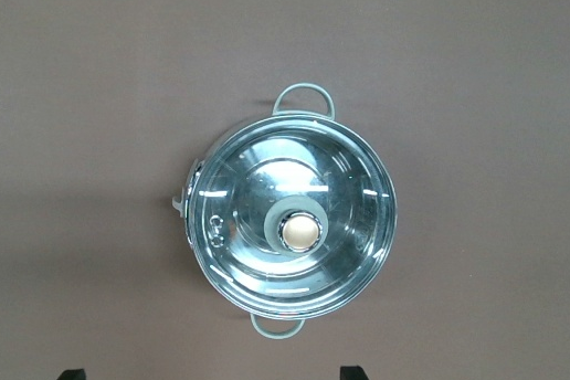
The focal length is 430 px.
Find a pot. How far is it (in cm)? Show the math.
Position in the image: (287, 206)
Opposite edges: (208, 278), (373, 152)
Span in pixels = sqrt((373 - 208)**2 + (278 - 152)**2) = 208 px
Physical span ~ 23.8 cm
Distance = focal length * physical span / span in pixels = 430 * 23.8 / 208 = 49.2 cm
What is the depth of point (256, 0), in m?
0.57
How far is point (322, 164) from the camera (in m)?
0.55
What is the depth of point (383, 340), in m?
0.67
